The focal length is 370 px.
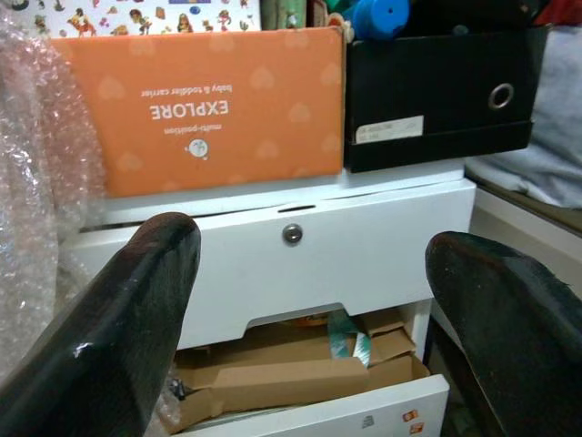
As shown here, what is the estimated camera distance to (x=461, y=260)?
0.085 metres

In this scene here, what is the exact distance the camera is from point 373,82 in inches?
13.02

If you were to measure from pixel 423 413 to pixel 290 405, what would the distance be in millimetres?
190

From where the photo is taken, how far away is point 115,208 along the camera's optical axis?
1.139 ft

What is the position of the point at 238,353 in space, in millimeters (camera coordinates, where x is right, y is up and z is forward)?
(-78, -194, 527)

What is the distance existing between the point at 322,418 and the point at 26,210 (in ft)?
1.396

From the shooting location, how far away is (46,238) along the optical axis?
266 mm

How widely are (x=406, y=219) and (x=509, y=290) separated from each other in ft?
1.115

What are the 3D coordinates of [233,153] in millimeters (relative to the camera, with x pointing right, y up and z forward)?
(-56, 60, 344)

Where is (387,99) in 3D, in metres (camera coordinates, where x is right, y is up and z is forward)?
(0.087, 0.108, 0.340)

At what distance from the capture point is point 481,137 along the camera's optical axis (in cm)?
37.8

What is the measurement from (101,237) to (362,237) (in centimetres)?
25.5

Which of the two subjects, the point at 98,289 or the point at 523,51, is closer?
the point at 98,289

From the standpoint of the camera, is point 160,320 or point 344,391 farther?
point 344,391

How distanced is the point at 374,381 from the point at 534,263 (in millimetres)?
512

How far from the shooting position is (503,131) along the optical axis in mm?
380

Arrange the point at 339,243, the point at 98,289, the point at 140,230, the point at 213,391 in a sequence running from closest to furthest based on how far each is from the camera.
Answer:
the point at 98,289 < the point at 140,230 < the point at 339,243 < the point at 213,391

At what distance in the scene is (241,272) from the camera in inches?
15.07

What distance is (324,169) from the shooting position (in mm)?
367

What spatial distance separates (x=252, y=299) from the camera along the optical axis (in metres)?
0.401

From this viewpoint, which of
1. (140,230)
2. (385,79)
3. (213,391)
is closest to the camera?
(140,230)

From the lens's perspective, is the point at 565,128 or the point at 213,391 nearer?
the point at 565,128

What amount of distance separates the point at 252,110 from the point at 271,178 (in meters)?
0.067
